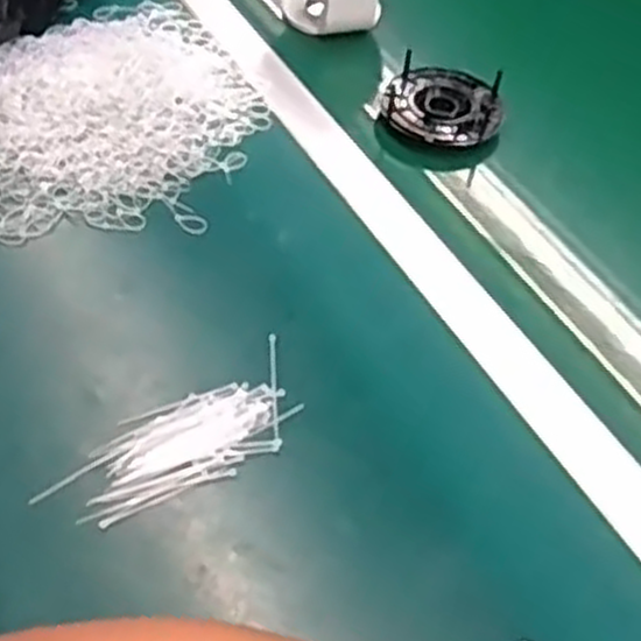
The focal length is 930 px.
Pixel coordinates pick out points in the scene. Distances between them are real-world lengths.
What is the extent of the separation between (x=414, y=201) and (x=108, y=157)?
0.235 m

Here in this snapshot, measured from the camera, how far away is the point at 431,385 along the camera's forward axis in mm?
587

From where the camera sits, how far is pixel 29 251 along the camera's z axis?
644mm

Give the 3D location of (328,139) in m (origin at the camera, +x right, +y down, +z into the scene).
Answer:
(0.006, -0.146, 0.745)

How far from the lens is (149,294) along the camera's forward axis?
63.4cm

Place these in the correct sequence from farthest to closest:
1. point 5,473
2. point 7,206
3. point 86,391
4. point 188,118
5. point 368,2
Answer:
1. point 368,2
2. point 188,118
3. point 7,206
4. point 86,391
5. point 5,473

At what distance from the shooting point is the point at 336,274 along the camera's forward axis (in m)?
0.646

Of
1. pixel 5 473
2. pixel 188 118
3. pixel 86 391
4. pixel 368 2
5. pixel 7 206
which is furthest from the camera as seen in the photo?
pixel 368 2

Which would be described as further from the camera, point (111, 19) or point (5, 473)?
point (111, 19)

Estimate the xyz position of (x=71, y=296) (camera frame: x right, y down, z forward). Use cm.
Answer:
(-17.0, -1.6, 62.9)

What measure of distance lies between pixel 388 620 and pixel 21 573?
195mm

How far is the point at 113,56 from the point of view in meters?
0.763

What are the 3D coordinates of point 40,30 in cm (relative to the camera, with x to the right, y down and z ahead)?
(-24.4, -25.2, 78.6)

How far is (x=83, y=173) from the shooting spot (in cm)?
68.6

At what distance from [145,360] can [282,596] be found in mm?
184

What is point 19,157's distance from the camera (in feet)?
2.266

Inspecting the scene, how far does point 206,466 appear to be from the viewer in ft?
1.776

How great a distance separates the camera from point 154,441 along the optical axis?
1.789 ft

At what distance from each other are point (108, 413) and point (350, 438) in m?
0.152

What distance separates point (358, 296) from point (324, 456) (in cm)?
12.6

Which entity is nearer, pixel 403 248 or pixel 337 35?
pixel 403 248

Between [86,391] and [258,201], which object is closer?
[86,391]

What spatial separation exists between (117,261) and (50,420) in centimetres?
12.9
